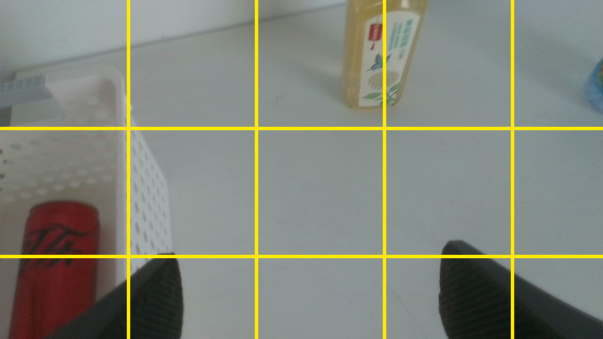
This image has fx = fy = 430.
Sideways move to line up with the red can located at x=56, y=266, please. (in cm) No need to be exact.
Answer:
Measured sideways from the fingers, the position of the red can located at x=56, y=266 is 18 centimetres to the left.
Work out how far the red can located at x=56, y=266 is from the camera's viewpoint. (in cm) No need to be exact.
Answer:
The range from the camera to the red can located at x=56, y=266 is 31 centimetres.
